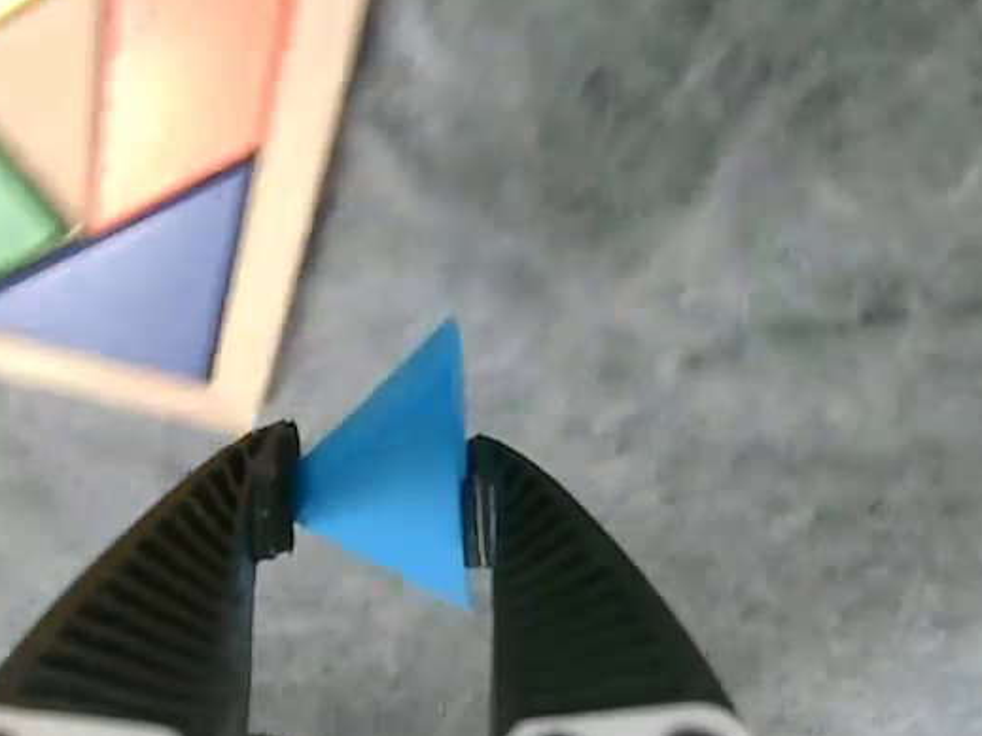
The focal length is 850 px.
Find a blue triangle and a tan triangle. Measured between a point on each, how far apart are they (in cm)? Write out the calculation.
Blue triangle: at (135, 296), depth: about 15.8 cm
Tan triangle: at (27, 76), depth: about 13.8 cm
Offset across the image: about 3.6 cm
Depth offset = 15.8 - 13.8 = 2.0 cm
Distance = sqrt(offset across the image^2 + depth offset^2) = sqrt(3.6^2 + 2.0^2) = 4.1 cm
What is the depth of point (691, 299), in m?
0.16
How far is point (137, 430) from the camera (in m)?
0.19
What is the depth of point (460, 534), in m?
0.12
